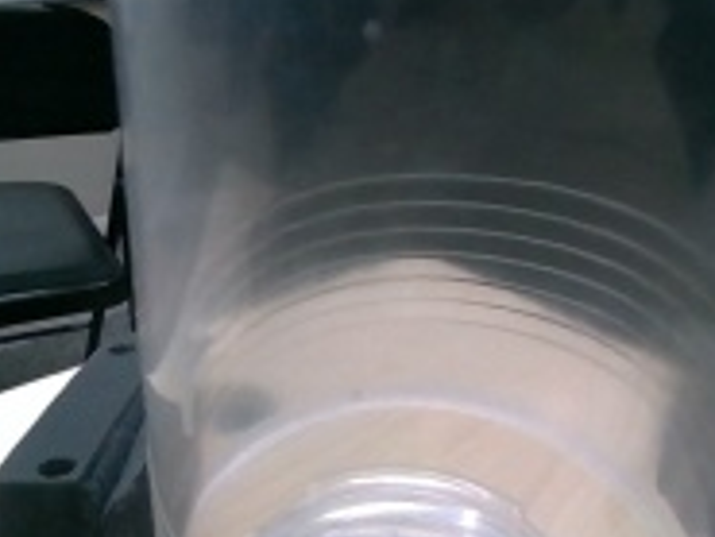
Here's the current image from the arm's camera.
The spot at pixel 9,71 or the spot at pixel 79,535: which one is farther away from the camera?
The spot at pixel 9,71
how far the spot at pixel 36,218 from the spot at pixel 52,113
10.7 inches
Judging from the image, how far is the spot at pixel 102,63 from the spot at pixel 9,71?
4.2 inches
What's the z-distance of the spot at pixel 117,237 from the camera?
48.1 inches
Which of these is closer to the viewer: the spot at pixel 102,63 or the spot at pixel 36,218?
The spot at pixel 102,63
